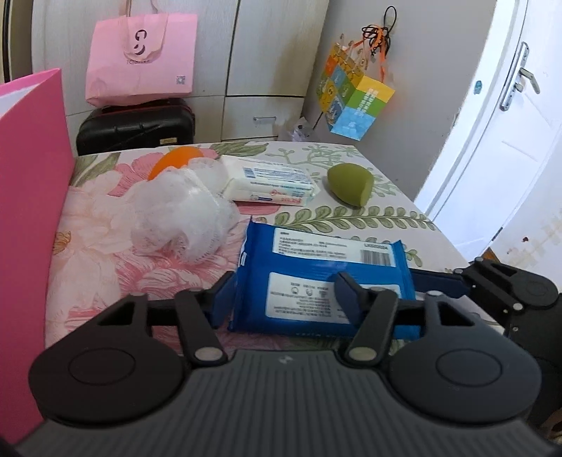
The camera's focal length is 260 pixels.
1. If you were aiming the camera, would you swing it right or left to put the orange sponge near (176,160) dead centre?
left
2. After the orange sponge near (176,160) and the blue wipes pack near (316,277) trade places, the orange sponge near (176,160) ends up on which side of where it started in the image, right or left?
right
